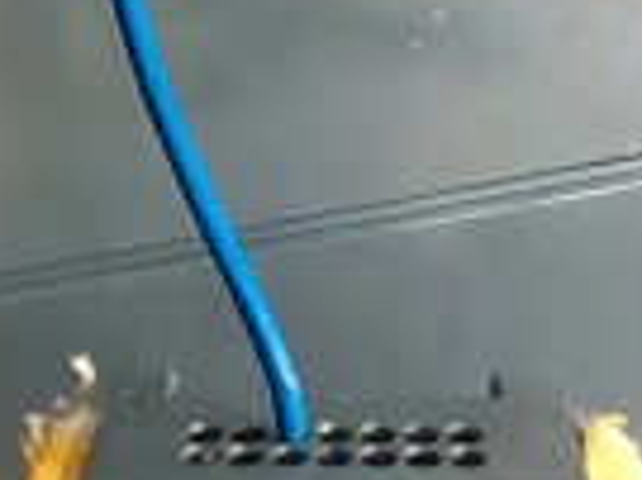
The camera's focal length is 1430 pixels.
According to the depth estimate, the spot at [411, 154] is 19.9 cm from the camera.
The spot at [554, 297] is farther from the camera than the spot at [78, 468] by 7.8 cm.
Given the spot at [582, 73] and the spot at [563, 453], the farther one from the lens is the spot at [582, 73].
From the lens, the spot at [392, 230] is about 20.0 cm away.
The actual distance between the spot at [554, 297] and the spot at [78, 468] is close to 9.6 cm.
